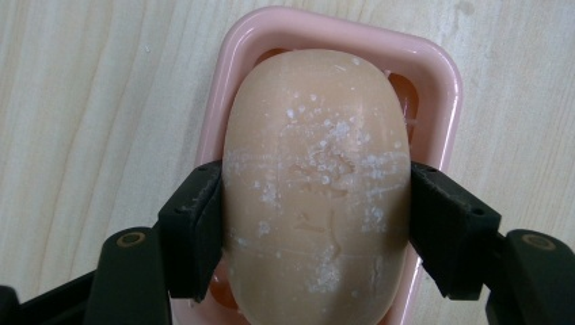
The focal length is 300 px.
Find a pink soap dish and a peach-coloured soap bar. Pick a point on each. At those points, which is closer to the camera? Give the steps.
Pink soap dish: pixel (278, 29), depth ~ 10.3 cm
Peach-coloured soap bar: pixel (316, 149), depth ~ 7.4 cm
Compare the depths: 7.4 < 10.3
Closer to the camera: peach-coloured soap bar
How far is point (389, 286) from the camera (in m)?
0.080
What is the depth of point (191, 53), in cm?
12.9
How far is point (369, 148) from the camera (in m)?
0.075
